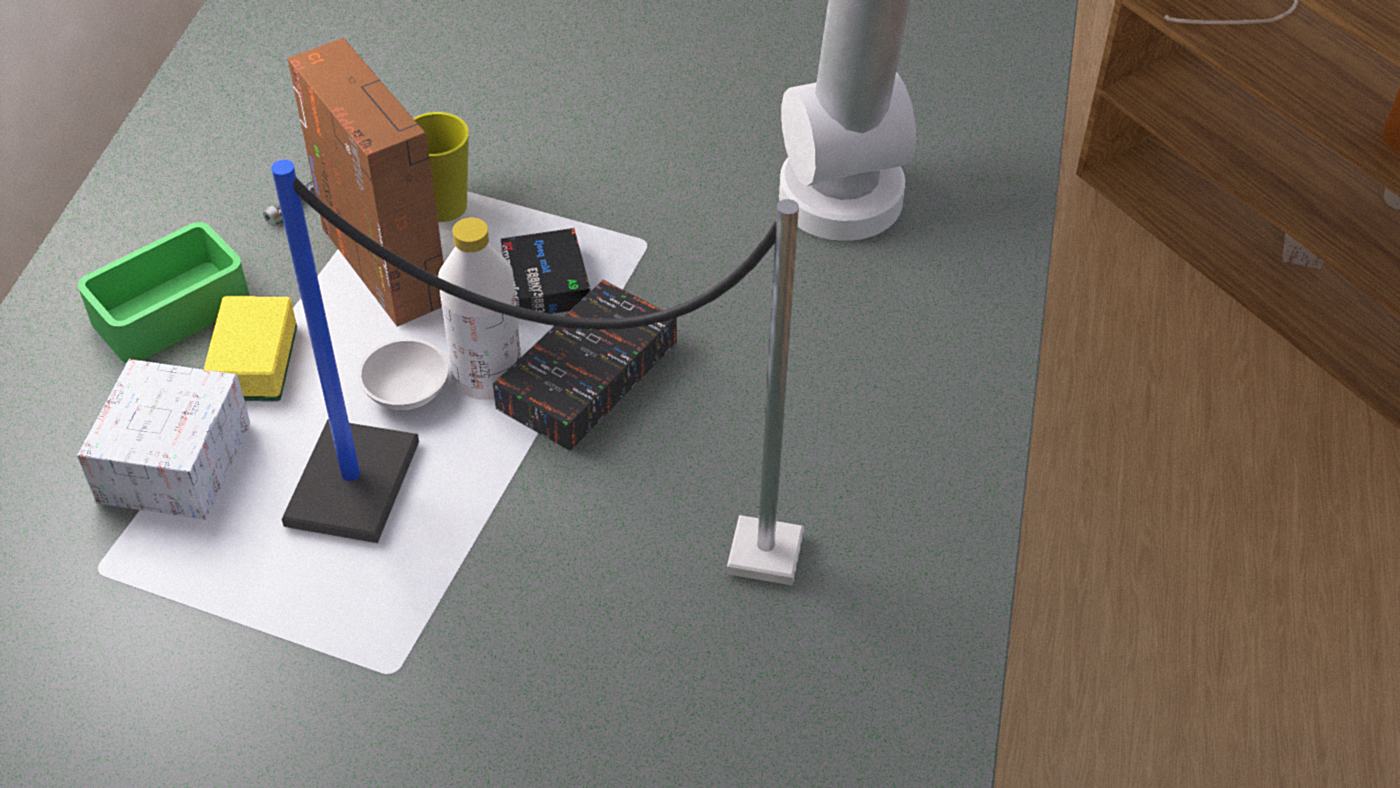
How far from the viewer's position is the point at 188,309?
1624 mm

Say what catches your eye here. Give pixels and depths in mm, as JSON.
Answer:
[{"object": "cup", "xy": [447, 162], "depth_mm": 1687}, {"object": "sponge", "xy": [254, 344], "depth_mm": 1583}]

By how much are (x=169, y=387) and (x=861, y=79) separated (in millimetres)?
683

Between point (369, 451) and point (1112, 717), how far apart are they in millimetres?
1241

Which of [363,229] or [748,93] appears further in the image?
[748,93]

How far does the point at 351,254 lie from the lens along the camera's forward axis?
168.6 centimetres

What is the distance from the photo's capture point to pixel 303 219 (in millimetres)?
1286

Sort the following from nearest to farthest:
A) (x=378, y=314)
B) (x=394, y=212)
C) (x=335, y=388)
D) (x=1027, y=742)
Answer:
(x=335, y=388)
(x=394, y=212)
(x=378, y=314)
(x=1027, y=742)

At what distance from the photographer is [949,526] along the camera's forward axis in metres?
1.503

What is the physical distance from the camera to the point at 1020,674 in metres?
2.390

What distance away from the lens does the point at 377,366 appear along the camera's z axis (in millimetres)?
1600

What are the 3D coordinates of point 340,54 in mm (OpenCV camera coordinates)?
(-330, -312, 1587)

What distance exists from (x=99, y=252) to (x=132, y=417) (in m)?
0.303

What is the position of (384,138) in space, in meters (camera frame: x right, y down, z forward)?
(-0.275, -0.223, 1.509)

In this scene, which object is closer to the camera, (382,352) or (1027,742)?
(382,352)

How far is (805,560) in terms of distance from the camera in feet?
4.847

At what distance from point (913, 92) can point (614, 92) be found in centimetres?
32.9

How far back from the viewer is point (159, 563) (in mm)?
1467
